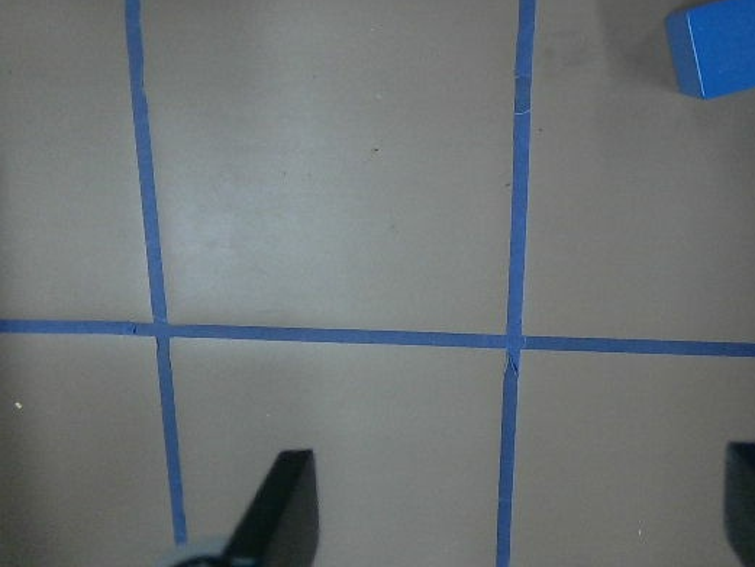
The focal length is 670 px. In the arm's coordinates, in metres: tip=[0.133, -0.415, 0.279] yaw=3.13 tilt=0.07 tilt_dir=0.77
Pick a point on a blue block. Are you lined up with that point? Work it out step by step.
Blue block: at (729, 45)
Going straight down, the gripper lands at: (508, 236)
Gap right in the picture ≈ 0.120 m
Gap up in the picture ≈ 0.112 m
Picture right, in the arm's axes = (cos(yaw), sin(yaw)) = (cos(3.13), sin(3.13)) = (-1.000, 0.012)
Picture up, in the arm's axes = (-sin(yaw), cos(yaw)) = (-0.012, -1.000)
Move = gap right * picture right + gap up * picture up = 0.120 * (-1.000, 0.012) + 0.112 * (-0.012, -1.000) = (-0.121, -0.111) m
Goal = tip + move = (0.133, -0.415) + (-0.121, -0.111) = (0.012, -0.526) m
Distance to move = sqrt((-0.121)^2 + (-0.111)^2) = 0.164 m
Lined up (within 0.02 m)? 0.164 >= 0.02, so no
